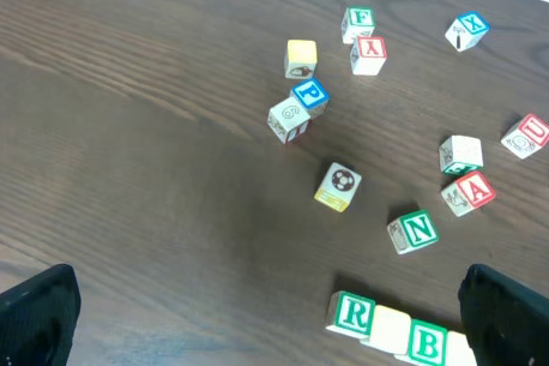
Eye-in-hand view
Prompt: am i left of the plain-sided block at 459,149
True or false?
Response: true

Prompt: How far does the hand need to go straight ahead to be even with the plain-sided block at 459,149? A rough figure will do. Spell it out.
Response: twenty-seven centimetres

